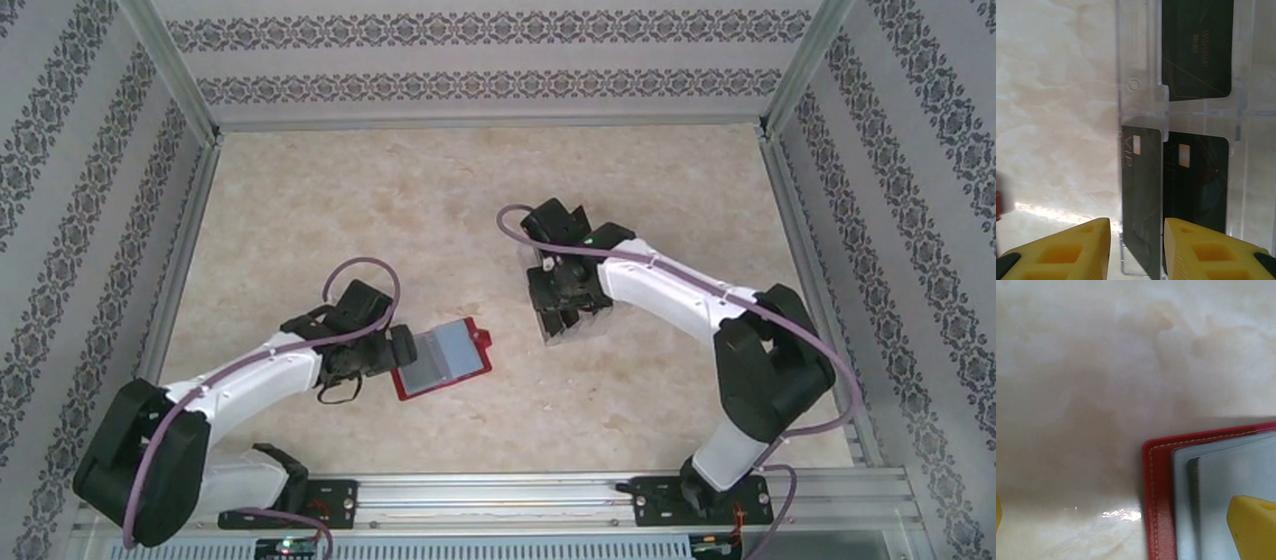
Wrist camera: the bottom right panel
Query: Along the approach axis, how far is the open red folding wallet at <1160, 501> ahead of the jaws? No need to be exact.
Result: 1 centimeter
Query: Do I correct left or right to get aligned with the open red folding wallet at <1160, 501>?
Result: right
